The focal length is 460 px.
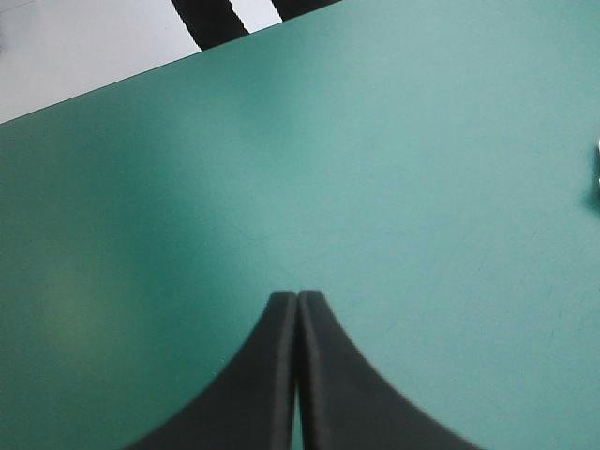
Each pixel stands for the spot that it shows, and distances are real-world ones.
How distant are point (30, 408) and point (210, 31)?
79.9 centimetres

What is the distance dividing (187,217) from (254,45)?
0.286m

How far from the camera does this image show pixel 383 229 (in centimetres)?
51.4

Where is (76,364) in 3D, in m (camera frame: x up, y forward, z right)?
(-0.165, 0.475, -0.223)

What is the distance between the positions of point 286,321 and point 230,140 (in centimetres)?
51.5

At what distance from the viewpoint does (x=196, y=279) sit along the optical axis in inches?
19.97

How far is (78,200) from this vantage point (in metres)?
0.573

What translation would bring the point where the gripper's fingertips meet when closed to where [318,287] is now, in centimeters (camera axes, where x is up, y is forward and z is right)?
(-5.9, 37.0, 2.2)

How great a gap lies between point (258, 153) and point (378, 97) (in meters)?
0.174

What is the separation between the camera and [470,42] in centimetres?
63.6

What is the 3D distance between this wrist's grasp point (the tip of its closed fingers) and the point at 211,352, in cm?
37.8

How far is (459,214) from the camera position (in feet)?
1.686

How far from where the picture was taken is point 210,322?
0.483 meters

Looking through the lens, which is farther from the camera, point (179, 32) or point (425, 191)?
point (179, 32)

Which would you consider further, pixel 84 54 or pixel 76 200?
pixel 84 54

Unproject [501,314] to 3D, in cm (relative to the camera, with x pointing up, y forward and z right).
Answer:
(-11.1, 45.8, 20.1)

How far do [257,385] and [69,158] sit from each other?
609mm

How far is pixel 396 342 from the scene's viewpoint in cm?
45.5

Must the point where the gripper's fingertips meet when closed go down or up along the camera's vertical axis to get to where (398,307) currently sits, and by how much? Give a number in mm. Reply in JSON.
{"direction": "down", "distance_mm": 75}

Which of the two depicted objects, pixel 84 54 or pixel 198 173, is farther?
pixel 84 54

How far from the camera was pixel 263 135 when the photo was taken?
23.40 inches

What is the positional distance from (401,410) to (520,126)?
1.868 ft

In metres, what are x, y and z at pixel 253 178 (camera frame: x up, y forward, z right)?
(0.029, 0.563, -0.052)

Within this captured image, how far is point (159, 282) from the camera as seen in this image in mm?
509

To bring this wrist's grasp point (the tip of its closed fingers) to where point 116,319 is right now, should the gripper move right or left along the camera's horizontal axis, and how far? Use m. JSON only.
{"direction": "left", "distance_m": 0.191}
